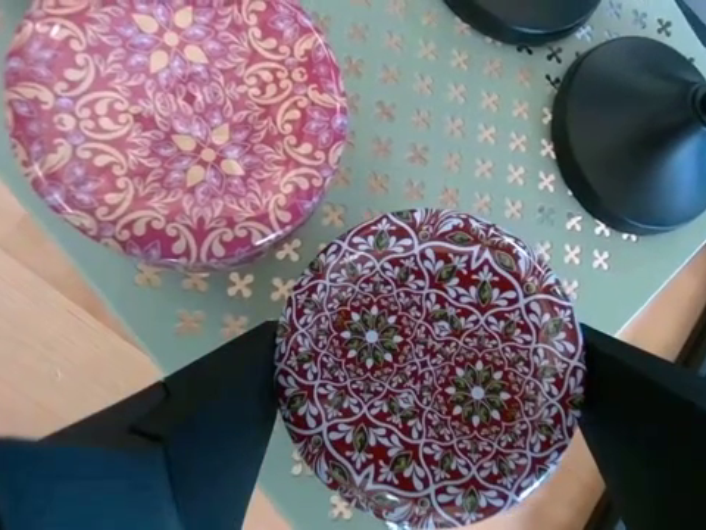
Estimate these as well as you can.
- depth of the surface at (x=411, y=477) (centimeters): 8.6
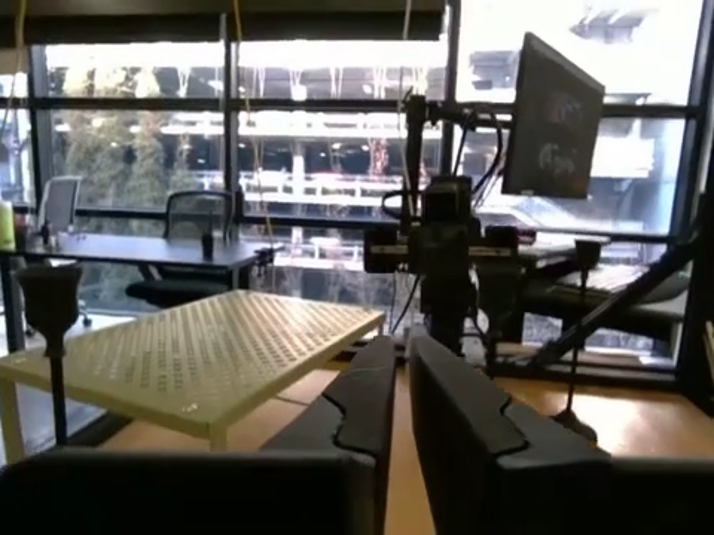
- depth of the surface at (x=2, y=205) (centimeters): 215.2
